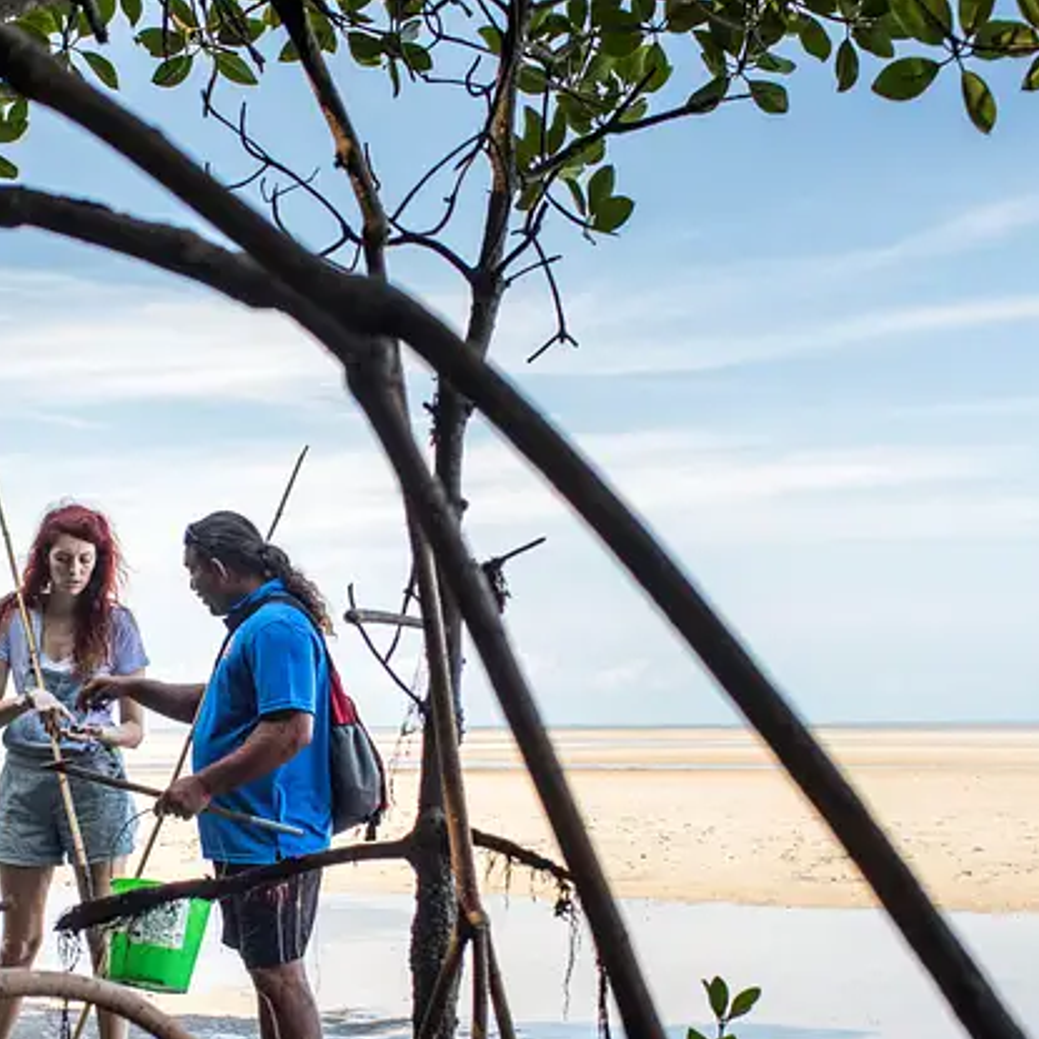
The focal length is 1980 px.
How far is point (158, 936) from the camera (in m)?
4.99
